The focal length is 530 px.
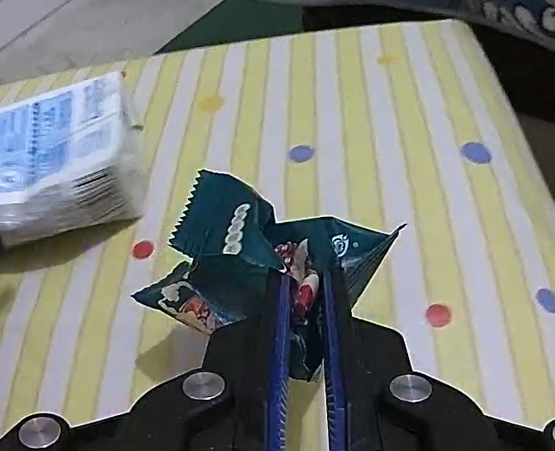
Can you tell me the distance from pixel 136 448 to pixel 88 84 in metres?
0.217

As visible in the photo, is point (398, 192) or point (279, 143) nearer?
point (398, 192)

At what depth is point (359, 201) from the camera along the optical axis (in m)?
0.220

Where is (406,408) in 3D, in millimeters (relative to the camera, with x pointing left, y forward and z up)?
(-18, 72, -27)

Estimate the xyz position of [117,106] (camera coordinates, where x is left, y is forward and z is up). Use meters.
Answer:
(0.074, 0.229, 0.053)

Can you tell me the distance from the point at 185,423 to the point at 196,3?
132.3 cm

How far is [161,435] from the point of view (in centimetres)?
6.8

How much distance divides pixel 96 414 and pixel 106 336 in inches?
1.30

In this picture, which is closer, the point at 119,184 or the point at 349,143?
the point at 119,184

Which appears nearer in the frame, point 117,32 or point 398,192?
point 398,192

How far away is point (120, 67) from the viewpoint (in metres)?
0.320

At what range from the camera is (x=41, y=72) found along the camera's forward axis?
46.38 inches

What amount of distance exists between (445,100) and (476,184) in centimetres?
6.0

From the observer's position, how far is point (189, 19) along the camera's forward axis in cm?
120.2

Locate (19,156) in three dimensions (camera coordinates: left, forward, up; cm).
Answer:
(11.8, 21.8, 2.8)

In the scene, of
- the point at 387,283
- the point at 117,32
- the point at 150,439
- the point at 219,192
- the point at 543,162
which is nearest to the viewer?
the point at 150,439

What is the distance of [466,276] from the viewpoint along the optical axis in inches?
7.45

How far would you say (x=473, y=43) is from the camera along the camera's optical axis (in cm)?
31.2

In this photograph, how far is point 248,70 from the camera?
0.962 feet

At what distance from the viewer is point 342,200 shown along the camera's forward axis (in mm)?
223

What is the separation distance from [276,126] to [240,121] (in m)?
0.020

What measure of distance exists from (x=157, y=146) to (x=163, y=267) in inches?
3.03

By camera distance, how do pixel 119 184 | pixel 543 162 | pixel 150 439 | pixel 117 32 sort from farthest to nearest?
pixel 117 32 → pixel 543 162 → pixel 119 184 → pixel 150 439
